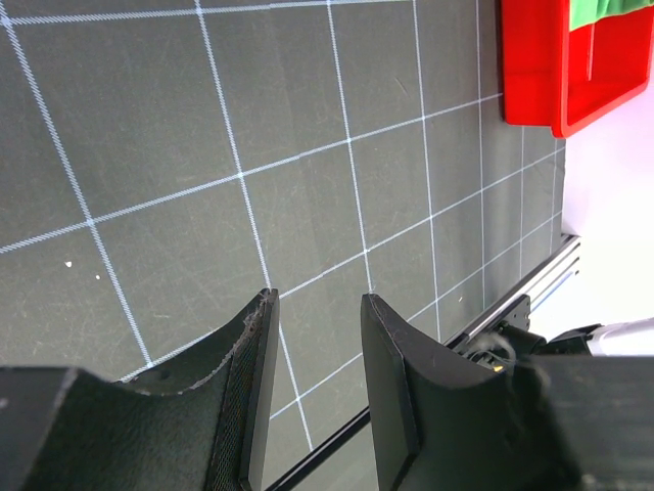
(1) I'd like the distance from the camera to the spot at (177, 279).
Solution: The camera depth at the spot at (177, 279) is 28.3 cm.
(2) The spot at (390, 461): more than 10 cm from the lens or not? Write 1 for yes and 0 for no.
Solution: 0
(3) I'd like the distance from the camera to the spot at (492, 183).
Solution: From the viewpoint of this photo, the spot at (492, 183) is 52.1 cm away.
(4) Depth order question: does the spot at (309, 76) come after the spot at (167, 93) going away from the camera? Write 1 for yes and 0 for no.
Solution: 1
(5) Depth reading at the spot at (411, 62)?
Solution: The depth of the spot at (411, 62) is 38.4 cm.
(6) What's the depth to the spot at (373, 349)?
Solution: In camera coordinates, the spot at (373, 349) has a depth of 10.9 cm.
